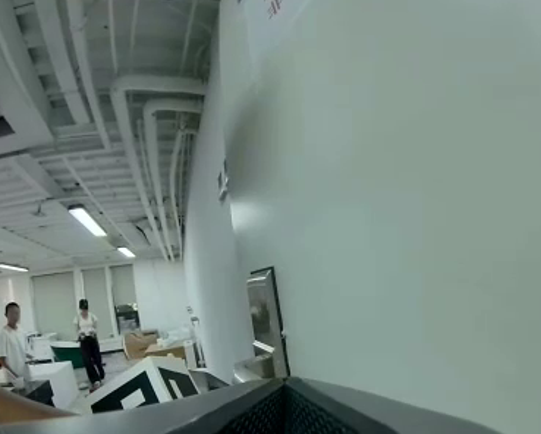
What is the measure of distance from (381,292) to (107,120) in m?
1.90

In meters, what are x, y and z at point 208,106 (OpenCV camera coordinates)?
(-0.316, -0.581, 1.129)

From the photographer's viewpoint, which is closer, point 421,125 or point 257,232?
point 421,125

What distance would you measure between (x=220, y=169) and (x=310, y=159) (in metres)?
0.68

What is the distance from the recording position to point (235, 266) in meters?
0.68

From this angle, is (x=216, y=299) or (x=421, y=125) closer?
(x=421, y=125)

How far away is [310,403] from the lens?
2.61 inches

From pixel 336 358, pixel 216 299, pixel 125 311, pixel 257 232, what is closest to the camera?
pixel 336 358

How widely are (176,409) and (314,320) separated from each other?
15.6 cm

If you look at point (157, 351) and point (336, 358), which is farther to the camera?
point (157, 351)

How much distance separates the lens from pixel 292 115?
232 millimetres

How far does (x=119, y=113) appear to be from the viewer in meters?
1.23

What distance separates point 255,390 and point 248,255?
0.26 m

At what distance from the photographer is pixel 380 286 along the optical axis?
131 millimetres

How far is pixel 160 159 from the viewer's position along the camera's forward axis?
203.7cm

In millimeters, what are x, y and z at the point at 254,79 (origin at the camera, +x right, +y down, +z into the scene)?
(-26, -207, 324)

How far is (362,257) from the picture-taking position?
14.6 cm

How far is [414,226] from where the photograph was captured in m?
0.11

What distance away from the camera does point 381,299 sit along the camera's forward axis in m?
0.13

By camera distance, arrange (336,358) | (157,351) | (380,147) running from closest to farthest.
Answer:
(380,147) < (336,358) < (157,351)

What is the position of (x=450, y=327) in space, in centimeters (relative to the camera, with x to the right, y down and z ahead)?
(9.7, 5.4, 8.6)

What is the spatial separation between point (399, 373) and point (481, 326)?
2.53 inches

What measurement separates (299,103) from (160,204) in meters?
2.71
